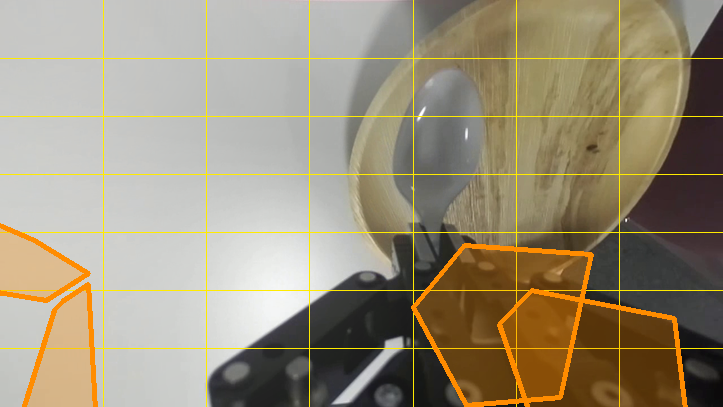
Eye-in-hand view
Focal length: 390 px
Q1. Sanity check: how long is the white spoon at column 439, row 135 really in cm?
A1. 5.9 cm

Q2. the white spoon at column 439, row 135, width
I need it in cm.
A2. 3.8 cm

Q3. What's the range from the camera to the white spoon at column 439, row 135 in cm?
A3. 16.5 cm

